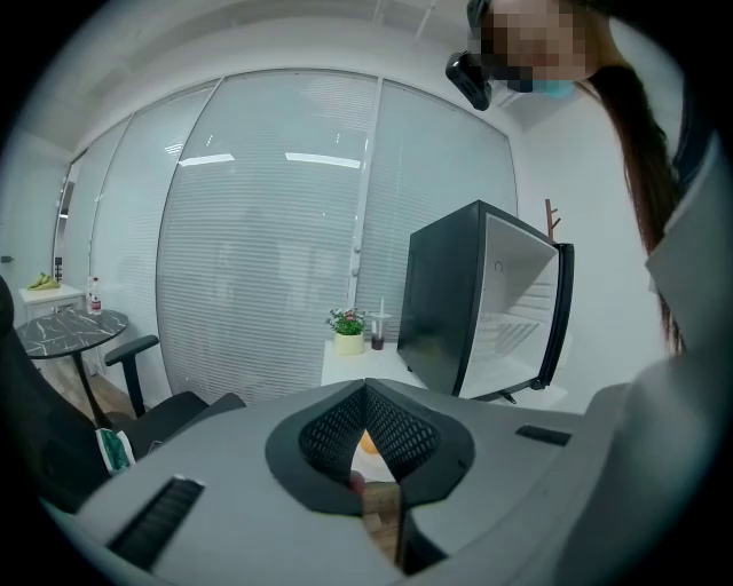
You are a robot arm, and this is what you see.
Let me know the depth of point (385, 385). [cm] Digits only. 9.7
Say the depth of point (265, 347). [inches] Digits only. 28.5
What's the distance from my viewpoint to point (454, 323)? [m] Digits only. 0.352
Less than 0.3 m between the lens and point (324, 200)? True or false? False
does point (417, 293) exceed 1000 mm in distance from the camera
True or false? False
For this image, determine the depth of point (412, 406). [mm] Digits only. 70
